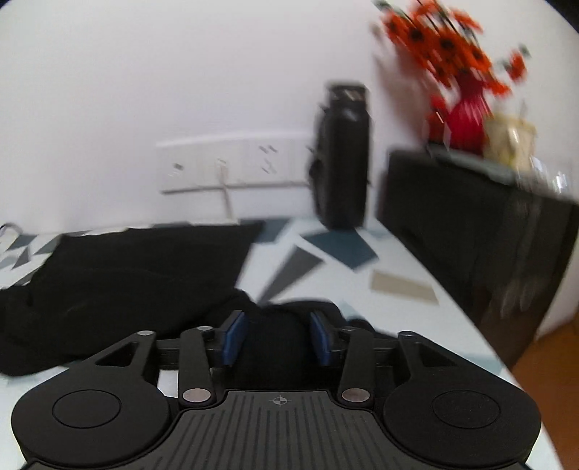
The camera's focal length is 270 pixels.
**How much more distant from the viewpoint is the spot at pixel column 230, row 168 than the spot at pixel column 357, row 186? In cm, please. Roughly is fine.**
6 centimeters.

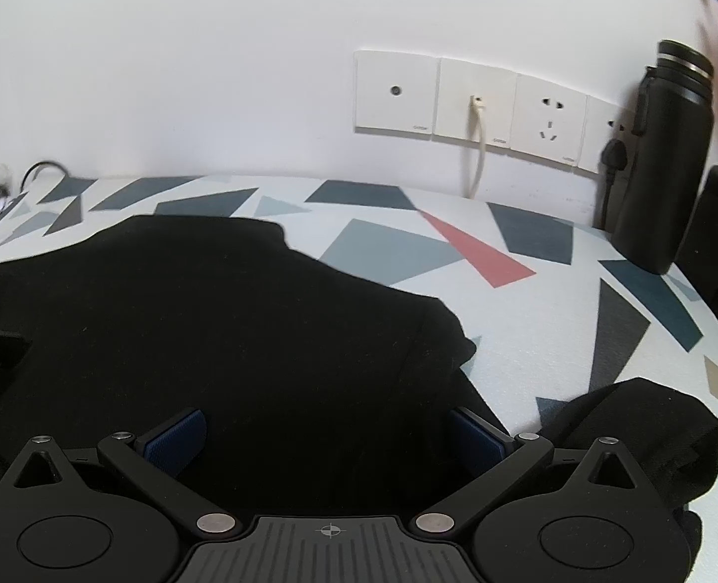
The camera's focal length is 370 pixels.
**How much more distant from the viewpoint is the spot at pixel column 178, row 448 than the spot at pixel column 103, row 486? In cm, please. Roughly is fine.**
3 centimeters.

